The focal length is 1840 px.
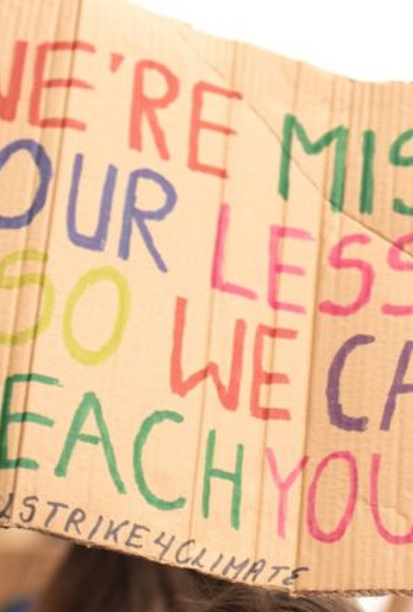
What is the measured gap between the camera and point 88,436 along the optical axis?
2108mm

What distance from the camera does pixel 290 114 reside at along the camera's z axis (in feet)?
7.58

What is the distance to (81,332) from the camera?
215cm

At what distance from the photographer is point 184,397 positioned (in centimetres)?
217

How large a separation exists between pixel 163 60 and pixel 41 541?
10800 mm

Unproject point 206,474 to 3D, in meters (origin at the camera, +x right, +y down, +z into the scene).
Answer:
(0.00, 0.19, 2.14)

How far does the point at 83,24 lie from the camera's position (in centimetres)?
227

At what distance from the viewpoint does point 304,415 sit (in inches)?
87.2

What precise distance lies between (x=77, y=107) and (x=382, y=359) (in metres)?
0.48

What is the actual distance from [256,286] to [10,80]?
39 centimetres

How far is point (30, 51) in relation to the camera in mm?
2271

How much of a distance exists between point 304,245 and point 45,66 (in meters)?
0.39

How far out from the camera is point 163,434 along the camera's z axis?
2144 mm

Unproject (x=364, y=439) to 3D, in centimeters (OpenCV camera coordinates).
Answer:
(19, 16, 218)

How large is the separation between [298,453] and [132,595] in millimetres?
833

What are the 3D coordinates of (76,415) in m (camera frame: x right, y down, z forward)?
(-0.15, 0.12, 2.11)

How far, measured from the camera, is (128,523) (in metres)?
2.09

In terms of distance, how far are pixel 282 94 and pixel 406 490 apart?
529 millimetres
